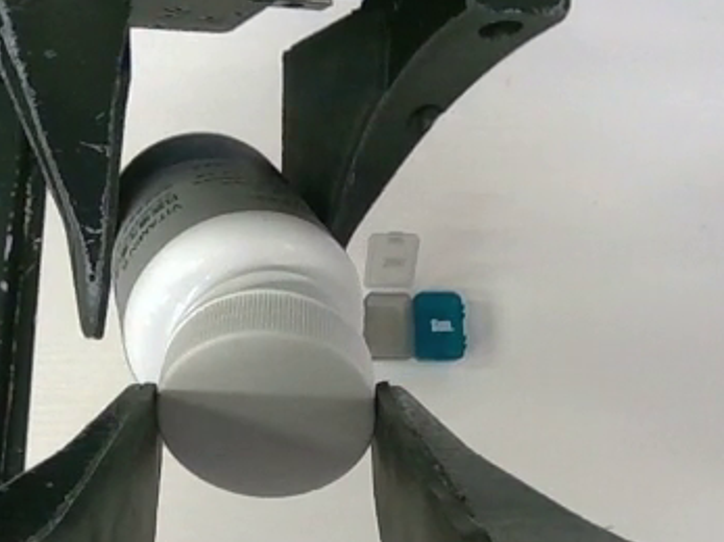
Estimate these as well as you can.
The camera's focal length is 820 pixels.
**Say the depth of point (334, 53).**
Approximately 195 mm.

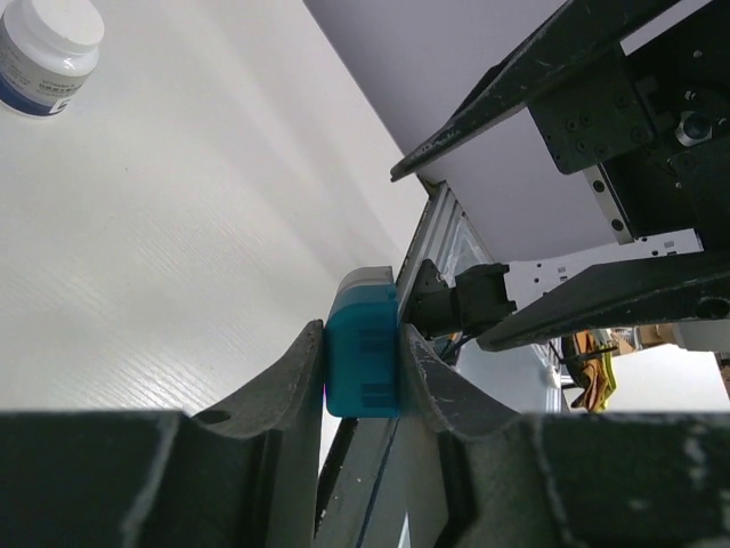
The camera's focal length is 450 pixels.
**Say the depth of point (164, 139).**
Approximately 392 mm.

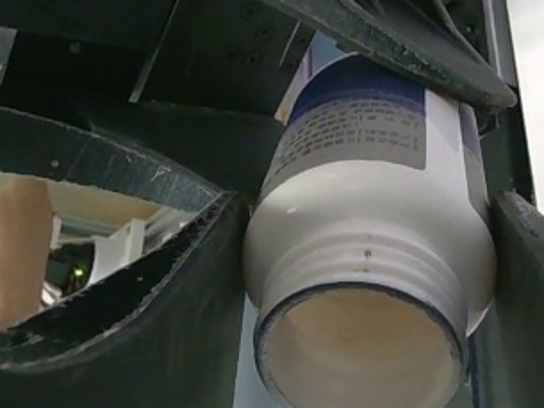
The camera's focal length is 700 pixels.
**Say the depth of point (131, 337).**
Approximately 80 mm.

